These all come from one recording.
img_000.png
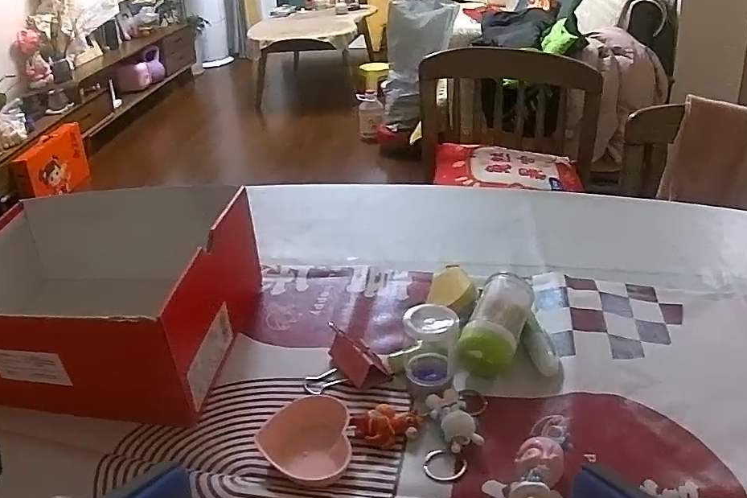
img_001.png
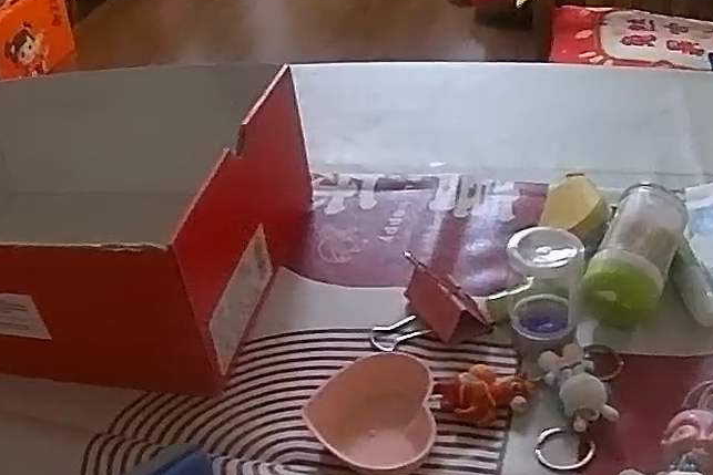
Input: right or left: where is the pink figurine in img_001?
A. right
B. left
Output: A
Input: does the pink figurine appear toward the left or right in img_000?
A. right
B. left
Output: A
